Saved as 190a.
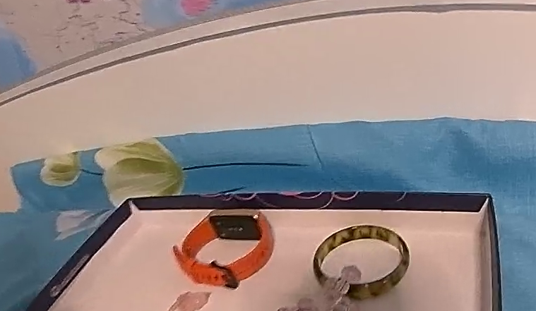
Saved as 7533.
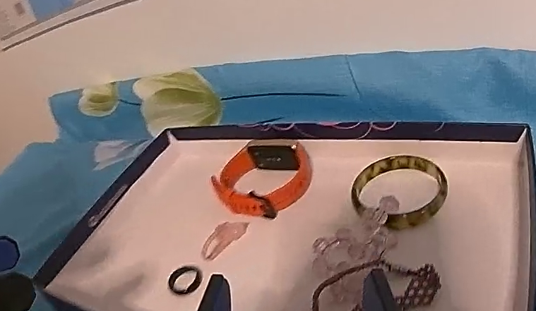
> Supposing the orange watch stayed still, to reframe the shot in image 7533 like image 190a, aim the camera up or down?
Up
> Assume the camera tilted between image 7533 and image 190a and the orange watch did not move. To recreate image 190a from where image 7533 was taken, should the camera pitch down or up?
Up
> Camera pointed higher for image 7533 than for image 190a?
No
